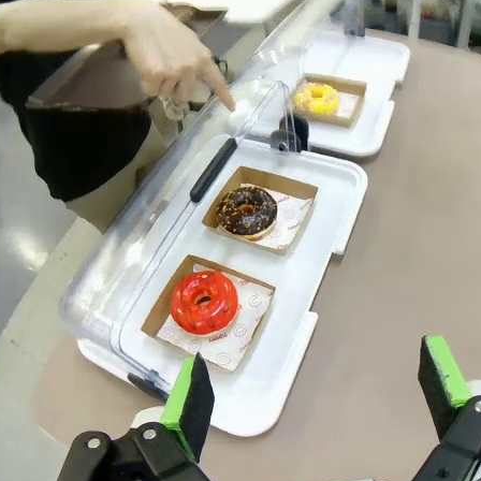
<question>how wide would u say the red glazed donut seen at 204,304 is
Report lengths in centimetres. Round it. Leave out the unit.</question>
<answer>9</answer>
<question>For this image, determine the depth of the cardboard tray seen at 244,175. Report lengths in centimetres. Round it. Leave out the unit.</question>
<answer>64</answer>
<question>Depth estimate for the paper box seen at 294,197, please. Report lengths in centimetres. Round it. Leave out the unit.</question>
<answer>62</answer>
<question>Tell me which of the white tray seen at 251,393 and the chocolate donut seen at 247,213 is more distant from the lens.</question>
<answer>chocolate donut</answer>
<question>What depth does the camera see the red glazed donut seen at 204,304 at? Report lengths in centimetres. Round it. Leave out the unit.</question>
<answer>52</answer>
